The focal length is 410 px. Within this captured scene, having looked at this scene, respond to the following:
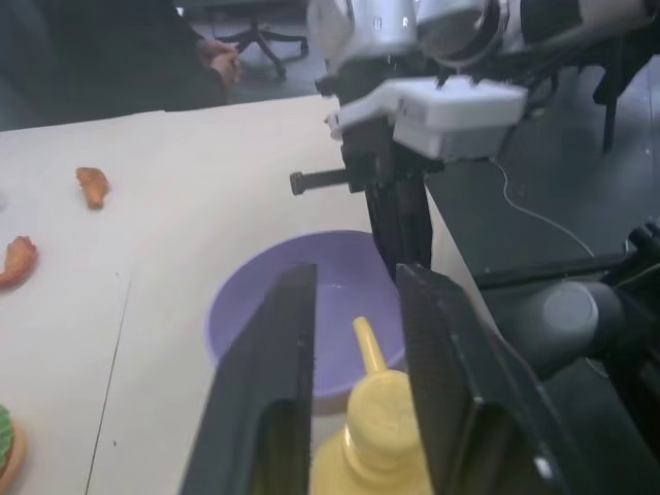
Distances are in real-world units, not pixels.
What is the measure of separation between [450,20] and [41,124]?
3.226ft

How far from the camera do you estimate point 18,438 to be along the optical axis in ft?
1.018

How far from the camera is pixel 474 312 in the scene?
7.0 centimetres

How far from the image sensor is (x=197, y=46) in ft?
3.011

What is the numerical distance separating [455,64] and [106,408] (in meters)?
0.372

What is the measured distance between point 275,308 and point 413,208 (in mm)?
178

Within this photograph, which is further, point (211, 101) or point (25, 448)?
point (211, 101)

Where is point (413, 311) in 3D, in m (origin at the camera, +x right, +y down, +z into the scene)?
(0.018, 0.013, 0.086)

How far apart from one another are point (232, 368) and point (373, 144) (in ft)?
0.617

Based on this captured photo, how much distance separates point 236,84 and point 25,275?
691 millimetres

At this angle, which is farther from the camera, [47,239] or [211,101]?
[211,101]

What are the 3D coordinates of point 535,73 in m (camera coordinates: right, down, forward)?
(0.143, -0.122, 0.280)

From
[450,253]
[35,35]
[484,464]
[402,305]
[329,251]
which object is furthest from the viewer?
[35,35]

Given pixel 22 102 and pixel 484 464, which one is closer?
pixel 484 464

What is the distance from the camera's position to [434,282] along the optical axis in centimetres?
8.0

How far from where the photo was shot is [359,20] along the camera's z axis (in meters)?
0.221

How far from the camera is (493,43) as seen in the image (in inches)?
10.04

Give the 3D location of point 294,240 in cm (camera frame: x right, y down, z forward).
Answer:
(-2.7, -0.6, 31.5)

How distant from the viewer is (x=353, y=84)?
24.0cm

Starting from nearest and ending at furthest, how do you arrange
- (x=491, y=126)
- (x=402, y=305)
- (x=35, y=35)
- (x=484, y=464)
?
1. (x=484, y=464)
2. (x=402, y=305)
3. (x=491, y=126)
4. (x=35, y=35)

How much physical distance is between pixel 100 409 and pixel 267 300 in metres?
0.338

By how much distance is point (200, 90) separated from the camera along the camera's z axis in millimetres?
893

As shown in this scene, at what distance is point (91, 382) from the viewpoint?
1.162 ft
